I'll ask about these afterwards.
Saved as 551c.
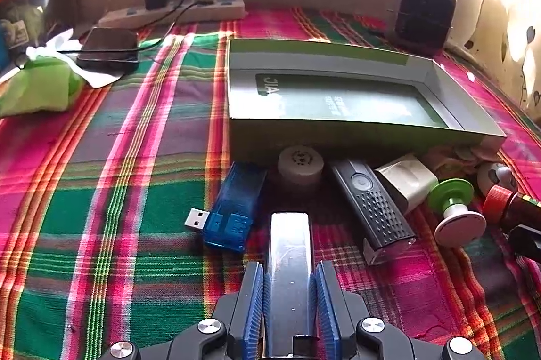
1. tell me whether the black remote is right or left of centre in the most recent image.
right
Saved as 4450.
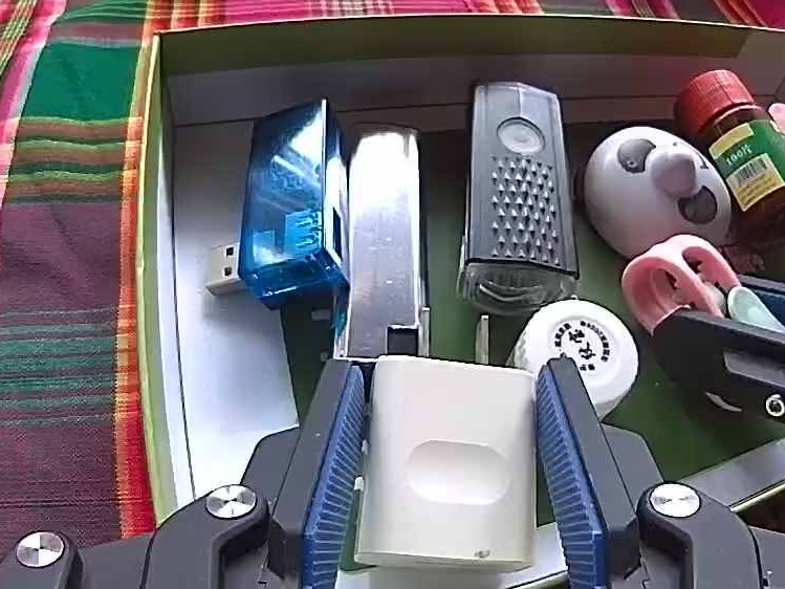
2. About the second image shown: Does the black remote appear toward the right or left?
right
